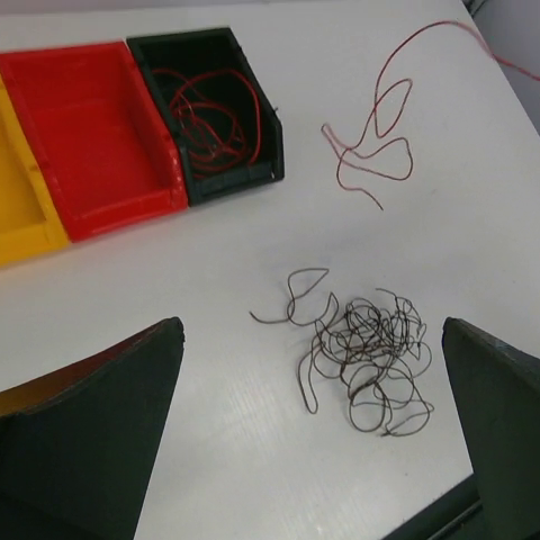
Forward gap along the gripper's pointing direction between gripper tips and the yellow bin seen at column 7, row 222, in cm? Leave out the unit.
23.1
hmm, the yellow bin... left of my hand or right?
left
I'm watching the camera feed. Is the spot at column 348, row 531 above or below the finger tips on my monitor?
below
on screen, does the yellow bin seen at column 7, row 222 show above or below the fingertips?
above
